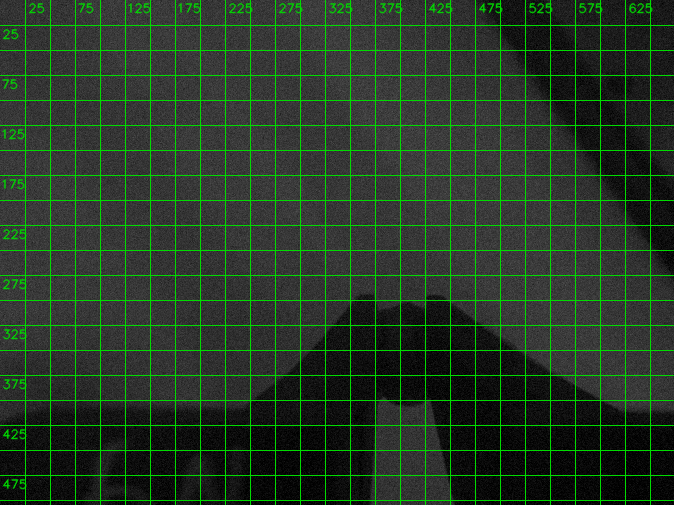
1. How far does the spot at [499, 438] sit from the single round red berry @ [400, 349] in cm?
~3.4 cm
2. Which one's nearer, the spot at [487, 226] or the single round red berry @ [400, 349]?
the single round red berry @ [400, 349]
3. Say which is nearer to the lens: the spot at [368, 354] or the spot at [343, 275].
the spot at [368, 354]
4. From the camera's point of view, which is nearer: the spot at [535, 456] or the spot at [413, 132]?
the spot at [535, 456]
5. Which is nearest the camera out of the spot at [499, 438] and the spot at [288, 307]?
the spot at [499, 438]
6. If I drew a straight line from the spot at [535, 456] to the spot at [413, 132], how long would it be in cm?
~22.3 cm
